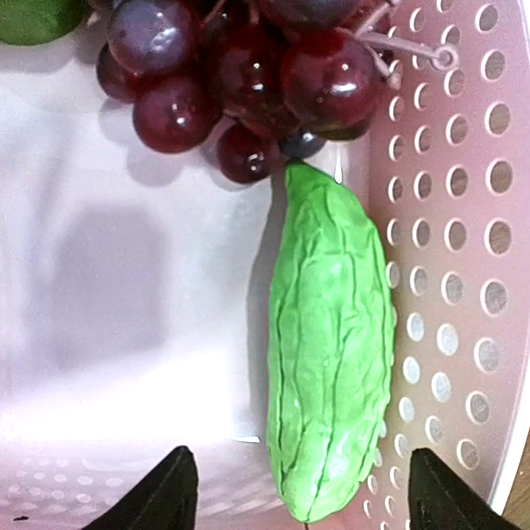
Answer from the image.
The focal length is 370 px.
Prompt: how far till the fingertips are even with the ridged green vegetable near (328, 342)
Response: The ridged green vegetable near (328, 342) is 2.4cm ahead.

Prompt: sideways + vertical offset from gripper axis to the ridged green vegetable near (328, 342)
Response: Shift it 0.7cm right and 2.7cm up.

